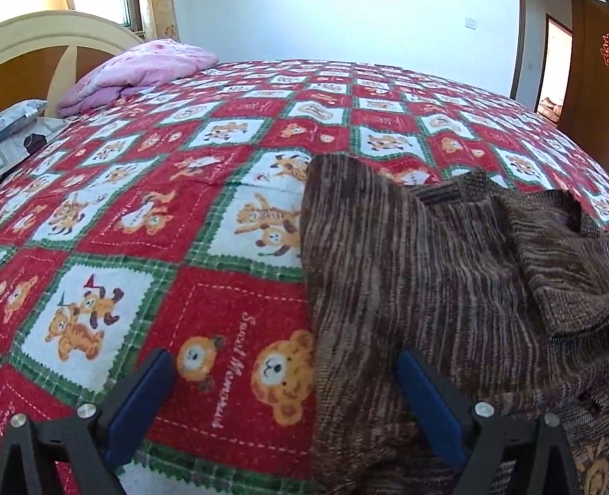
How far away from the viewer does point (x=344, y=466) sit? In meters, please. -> 0.068 m
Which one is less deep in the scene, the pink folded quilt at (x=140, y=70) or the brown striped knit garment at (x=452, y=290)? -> The brown striped knit garment
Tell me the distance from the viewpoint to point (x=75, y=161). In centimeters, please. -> 30.5 cm
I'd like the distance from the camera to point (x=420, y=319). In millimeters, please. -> 113 mm
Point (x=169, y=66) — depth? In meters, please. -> 0.734 m
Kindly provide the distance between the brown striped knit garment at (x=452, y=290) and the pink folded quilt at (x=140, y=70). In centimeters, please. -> 103.4 cm
